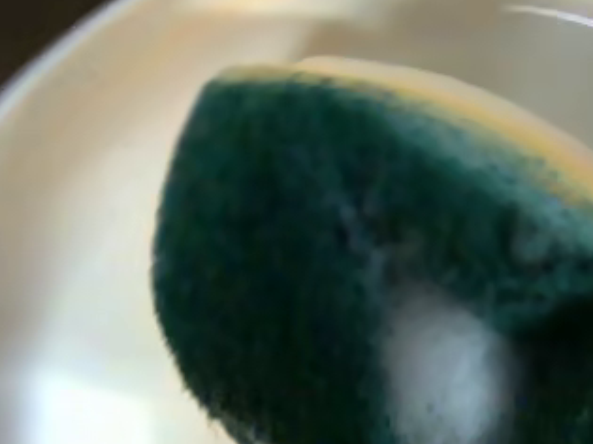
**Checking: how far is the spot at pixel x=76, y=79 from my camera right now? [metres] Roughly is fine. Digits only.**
0.10

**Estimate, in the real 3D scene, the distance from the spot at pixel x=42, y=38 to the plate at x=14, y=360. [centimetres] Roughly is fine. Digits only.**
5

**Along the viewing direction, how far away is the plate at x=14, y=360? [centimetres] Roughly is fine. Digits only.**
10

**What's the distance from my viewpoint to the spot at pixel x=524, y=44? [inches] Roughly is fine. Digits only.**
4

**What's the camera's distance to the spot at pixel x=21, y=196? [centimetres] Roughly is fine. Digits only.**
10

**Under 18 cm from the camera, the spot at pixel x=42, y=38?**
yes

